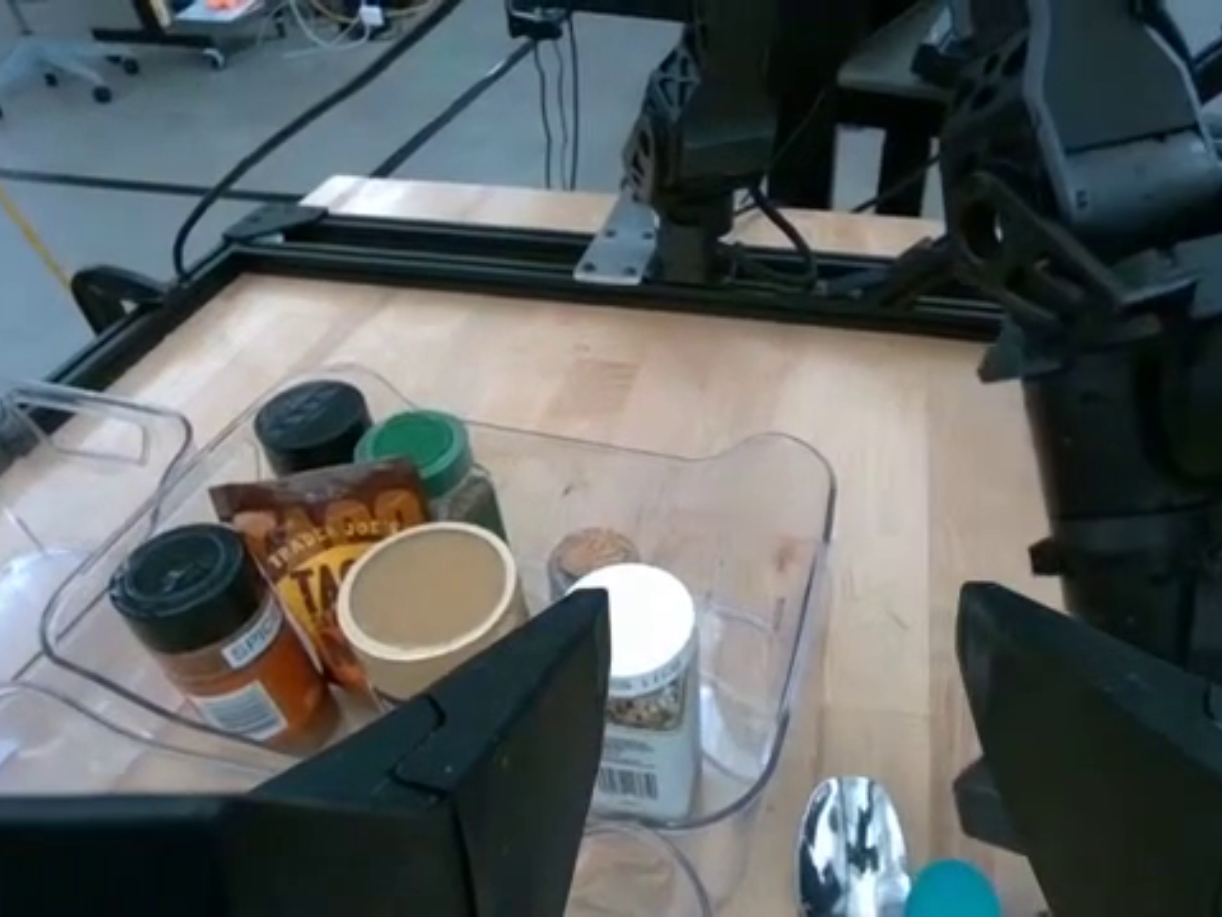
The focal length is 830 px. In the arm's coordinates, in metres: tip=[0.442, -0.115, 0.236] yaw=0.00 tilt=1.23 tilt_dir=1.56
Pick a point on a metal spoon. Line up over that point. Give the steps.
Metal spoon: at (851, 841)
Going straight down, the gripper lands: below the image
Offset right in the image ≈ 0.052 m
Offset up in the image ≈ 0.072 m
Image right, in the arm's axes = (cos(yaw), sin(yaw)) = (cos(0.00), sin(0.00)) = (1.000, 0.000)
Image up, in the arm's axes = (-sin(yaw), cos(yaw)) = (0.000, 1.000)
Move = offset right · image right + offset up · image up = 0.052 · (1.000, 0.000) + 0.072 · (0.000, 1.000) = (0.052, 0.072) m
Target = tip + move = (0.442, -0.115) + (0.052, 0.072) = (0.494, -0.043) m
Distance to move = √(0.052² + 0.072²) = 0.089 m
Lined up to begin with (within 0.02 m)? 0.089 ≥ 0.02, so no
